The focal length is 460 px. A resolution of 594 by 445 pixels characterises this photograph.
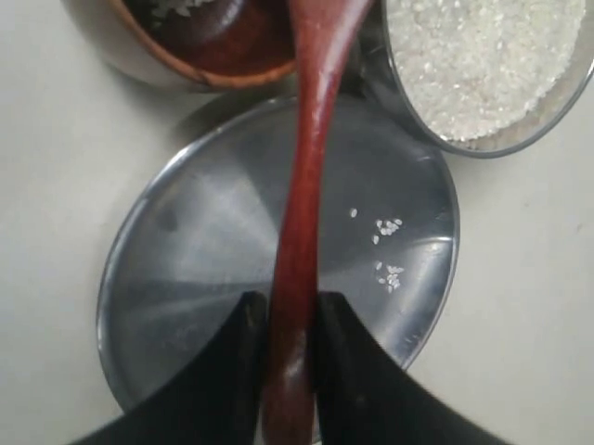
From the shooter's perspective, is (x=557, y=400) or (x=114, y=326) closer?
(x=114, y=326)

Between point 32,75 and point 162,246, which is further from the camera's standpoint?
point 162,246

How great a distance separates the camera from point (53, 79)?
0.167m

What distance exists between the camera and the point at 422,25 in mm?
166

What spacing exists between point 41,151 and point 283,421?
134 millimetres

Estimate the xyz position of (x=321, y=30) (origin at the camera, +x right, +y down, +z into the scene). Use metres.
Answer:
(0.006, -0.039, 0.104)

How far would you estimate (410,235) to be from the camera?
27.0 cm

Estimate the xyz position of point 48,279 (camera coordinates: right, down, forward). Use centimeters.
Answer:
(-10.0, 3.1, 18.6)

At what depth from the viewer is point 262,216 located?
0.224 metres

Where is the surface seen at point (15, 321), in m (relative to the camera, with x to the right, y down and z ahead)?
(-0.112, 0.047, 0.185)

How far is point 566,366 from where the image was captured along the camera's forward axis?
1.446 ft

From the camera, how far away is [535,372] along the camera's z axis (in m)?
0.414

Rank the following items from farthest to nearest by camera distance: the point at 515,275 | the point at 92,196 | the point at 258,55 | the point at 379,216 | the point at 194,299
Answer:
the point at 515,275, the point at 379,216, the point at 194,299, the point at 92,196, the point at 258,55

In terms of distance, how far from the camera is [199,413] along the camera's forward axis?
66 millimetres

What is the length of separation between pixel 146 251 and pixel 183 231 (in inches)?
0.72

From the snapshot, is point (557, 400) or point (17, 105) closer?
point (17, 105)

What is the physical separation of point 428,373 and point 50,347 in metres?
0.251

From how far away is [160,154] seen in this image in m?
0.193

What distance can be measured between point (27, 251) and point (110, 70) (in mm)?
77

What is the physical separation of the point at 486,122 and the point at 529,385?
1.033ft

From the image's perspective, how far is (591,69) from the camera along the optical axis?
0.212 meters

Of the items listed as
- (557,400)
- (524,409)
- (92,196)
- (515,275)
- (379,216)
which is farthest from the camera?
(557,400)

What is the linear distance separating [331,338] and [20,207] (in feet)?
0.459
